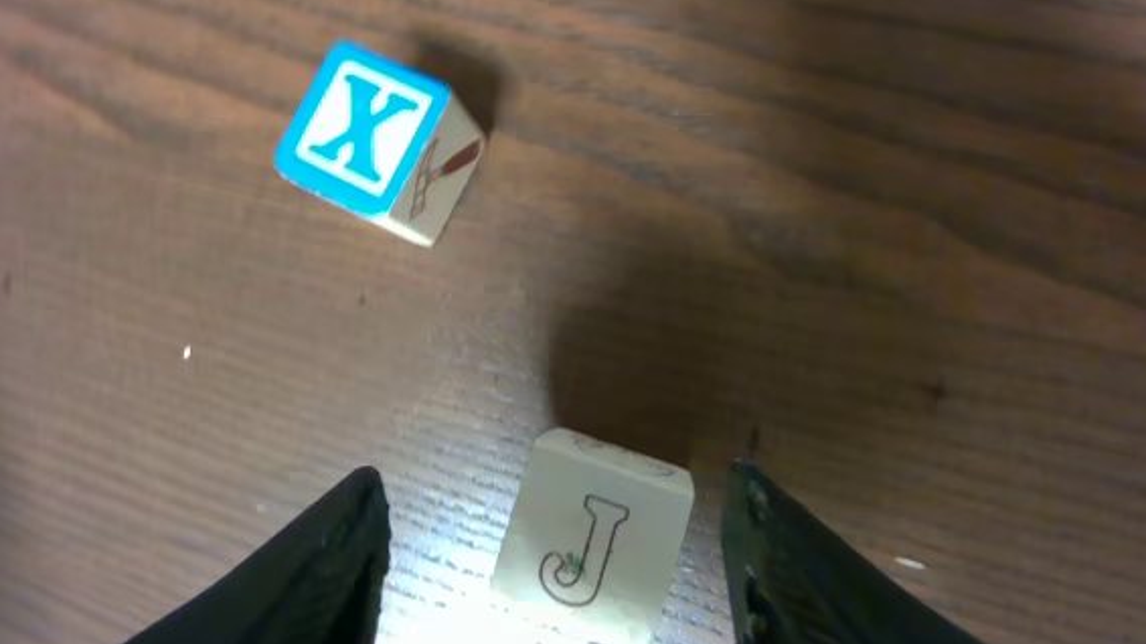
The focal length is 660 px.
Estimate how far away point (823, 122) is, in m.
0.149
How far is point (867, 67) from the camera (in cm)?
14.9
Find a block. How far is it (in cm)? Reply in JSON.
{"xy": [383, 142], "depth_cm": 13.3}
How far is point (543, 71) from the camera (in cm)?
16.2
